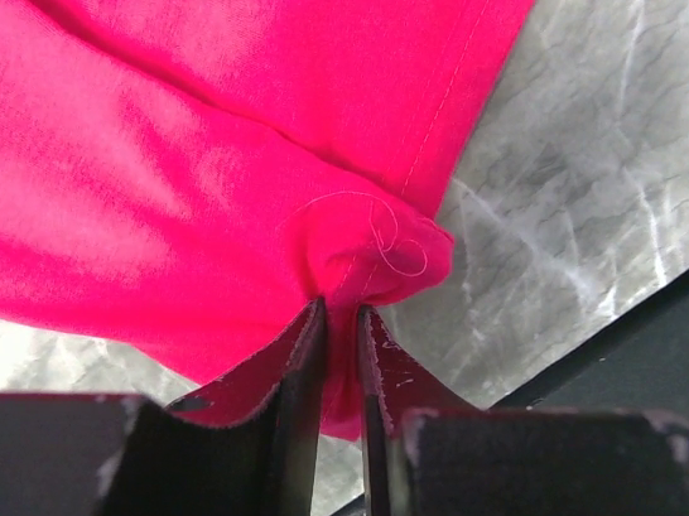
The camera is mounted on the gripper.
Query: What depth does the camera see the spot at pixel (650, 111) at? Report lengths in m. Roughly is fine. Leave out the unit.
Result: 0.14
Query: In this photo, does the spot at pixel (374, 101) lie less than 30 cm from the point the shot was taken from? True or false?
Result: true
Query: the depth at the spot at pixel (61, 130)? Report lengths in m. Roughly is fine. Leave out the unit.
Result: 0.14
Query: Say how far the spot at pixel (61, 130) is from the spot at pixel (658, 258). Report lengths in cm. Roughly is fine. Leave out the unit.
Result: 18
